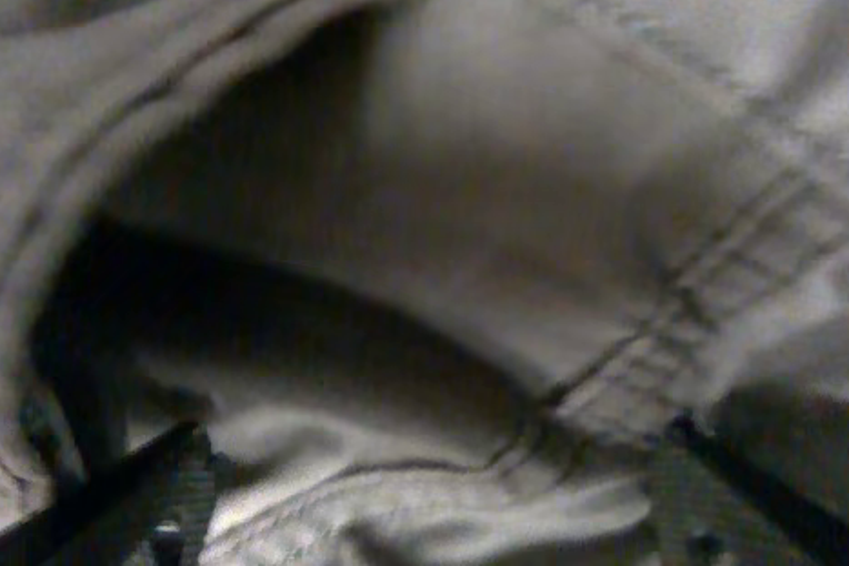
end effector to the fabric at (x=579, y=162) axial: 1.0cm.
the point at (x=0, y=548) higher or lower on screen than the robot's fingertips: Lower.
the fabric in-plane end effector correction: 2.1cm to the right, then 4.5cm up.
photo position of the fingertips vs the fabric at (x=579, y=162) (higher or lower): Lower.
